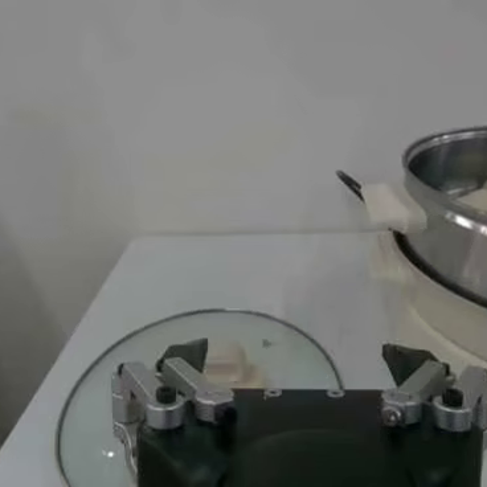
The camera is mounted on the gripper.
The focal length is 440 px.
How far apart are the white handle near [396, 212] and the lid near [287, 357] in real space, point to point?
about 215 mm
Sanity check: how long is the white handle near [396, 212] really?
about 63 mm
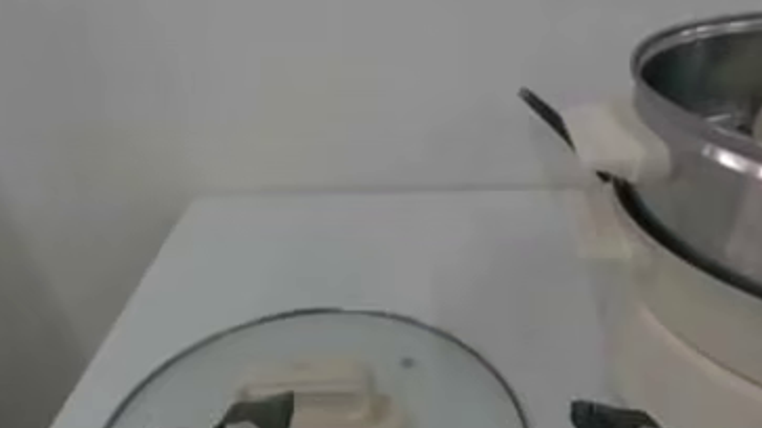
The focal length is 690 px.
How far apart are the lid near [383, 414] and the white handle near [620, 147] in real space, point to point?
about 214 mm
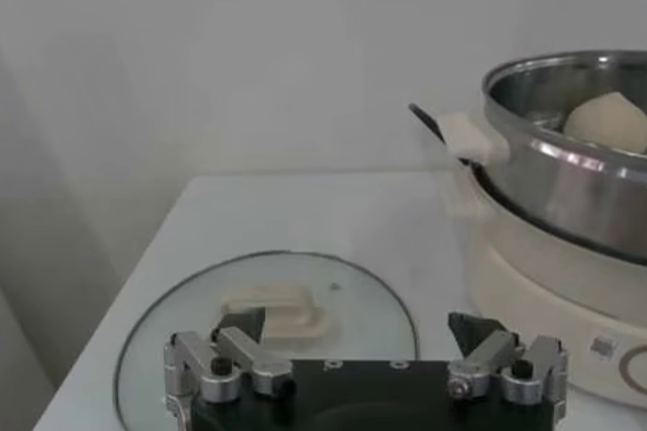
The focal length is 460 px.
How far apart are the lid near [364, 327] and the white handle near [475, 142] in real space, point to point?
about 213 mm
